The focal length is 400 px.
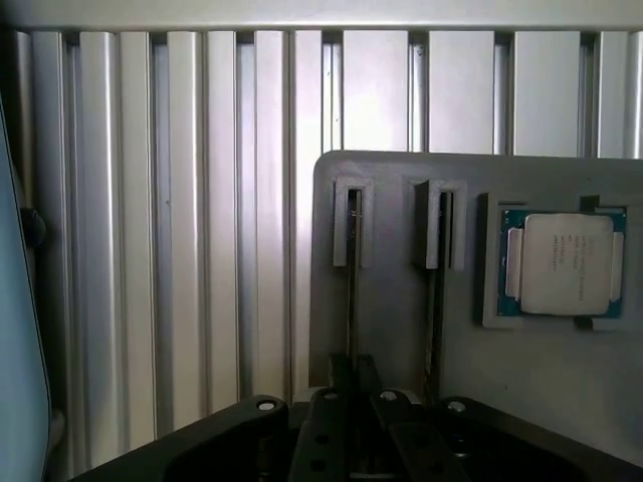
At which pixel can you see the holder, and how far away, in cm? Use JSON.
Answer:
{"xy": [395, 331], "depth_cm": 17.8}

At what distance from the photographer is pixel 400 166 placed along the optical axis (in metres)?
0.176

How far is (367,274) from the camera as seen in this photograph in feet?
0.583

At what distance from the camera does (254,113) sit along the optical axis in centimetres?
18.4

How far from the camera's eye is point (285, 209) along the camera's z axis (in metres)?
0.184

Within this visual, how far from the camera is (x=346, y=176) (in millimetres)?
176

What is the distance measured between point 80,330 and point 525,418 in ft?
0.695

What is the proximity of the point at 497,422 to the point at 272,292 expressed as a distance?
0.377ft

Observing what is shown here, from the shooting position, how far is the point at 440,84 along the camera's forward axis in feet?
0.595

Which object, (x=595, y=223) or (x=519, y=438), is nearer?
(x=519, y=438)

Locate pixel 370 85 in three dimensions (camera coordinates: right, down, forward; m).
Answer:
(0.023, -0.074, 0.182)

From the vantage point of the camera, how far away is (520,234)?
0.537 feet

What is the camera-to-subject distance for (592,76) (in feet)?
0.607

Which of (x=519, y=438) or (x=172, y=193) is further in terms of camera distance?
(x=172, y=193)

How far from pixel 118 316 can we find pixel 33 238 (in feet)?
0.161

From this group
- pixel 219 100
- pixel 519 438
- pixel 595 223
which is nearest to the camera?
pixel 519 438

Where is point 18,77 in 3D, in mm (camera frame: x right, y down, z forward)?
(-140, -78, 181)

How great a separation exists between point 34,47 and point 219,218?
116mm

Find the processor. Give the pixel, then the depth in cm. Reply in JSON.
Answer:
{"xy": [565, 262], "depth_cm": 16.3}

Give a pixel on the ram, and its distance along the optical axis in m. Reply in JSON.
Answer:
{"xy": [353, 285], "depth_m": 0.173}
